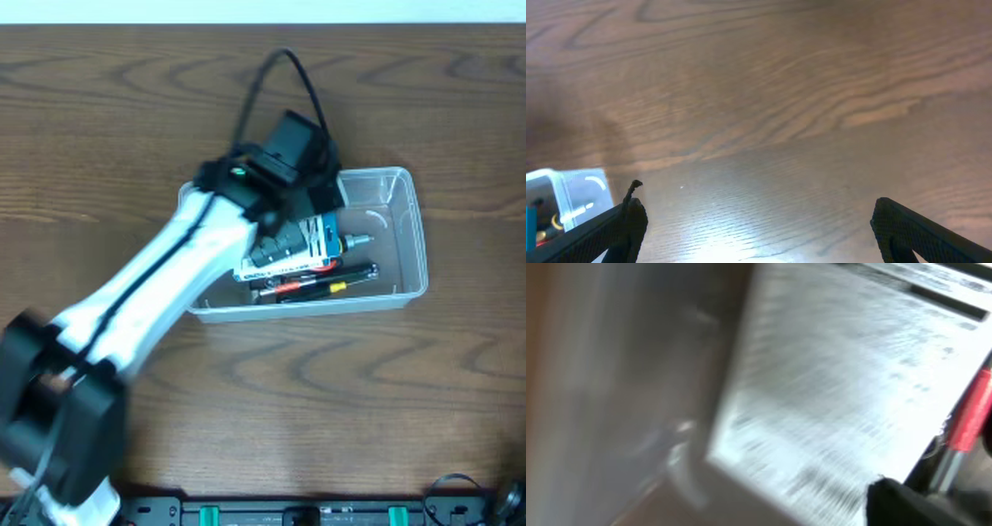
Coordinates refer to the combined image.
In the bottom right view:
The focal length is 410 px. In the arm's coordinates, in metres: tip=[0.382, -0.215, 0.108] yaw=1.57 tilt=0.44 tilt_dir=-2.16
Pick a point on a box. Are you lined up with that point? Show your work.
Box: pixel (879, 368)
Going straight down, the gripper lands at: (767, 401)
Error right in the picture ≈ 0.039 m
Error up in the picture ≈ 0.022 m
Picture right, in the arm's axes = (cos(yaw), sin(yaw)) = (cos(1.57), sin(1.57)) = (0.001, 1.000)
Picture up, in the arm's axes = (-sin(yaw), cos(yaw)) = (-1.000, 0.001)
Move = error right × picture right + error up × picture up = 0.039 × (0.001, 1.000) + 0.022 × (-1.000, 0.001) = (-0.022, 0.039) m
New position = tip + move = (0.382, -0.215) + (-0.022, 0.039) = (0.360, -0.176) m
Distance to move = √((-0.022)² + 0.039²) = 0.045 m
Lined up (within 0.02 m)? 0.045 ≥ 0.02, so no
